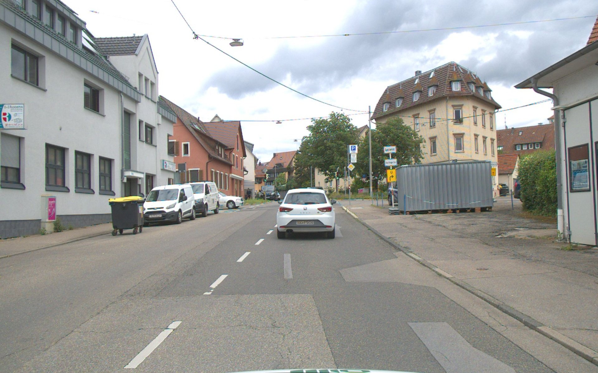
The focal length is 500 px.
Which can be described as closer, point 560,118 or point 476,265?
point 476,265

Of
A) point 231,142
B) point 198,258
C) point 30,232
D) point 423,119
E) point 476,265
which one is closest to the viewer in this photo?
point 476,265

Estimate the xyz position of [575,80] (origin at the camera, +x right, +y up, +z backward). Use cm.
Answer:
(670, 243, -1239)

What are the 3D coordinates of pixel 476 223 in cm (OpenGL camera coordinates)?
(616, -135, -1792)

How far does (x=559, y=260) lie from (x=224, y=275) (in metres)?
6.52

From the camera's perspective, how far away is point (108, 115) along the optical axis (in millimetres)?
25681

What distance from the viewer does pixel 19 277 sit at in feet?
30.9

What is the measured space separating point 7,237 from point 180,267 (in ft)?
34.0

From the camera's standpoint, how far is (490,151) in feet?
214

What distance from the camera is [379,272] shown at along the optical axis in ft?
30.1

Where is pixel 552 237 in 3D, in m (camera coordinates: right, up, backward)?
(6.56, -1.37, -13.30)

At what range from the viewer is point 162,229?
20.9 m

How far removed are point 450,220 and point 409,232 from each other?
4.60m

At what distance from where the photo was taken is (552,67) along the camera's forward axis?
39.7 feet

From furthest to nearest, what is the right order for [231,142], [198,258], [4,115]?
[231,142] > [4,115] > [198,258]

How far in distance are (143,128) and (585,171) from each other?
2532 centimetres

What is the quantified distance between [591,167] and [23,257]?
1402cm

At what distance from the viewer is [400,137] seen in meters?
55.2

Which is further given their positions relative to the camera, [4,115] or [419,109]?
[419,109]

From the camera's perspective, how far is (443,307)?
6.35 meters

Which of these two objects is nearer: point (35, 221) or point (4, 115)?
point (4, 115)

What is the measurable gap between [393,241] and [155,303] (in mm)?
8041

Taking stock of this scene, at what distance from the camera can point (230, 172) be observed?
57973 millimetres
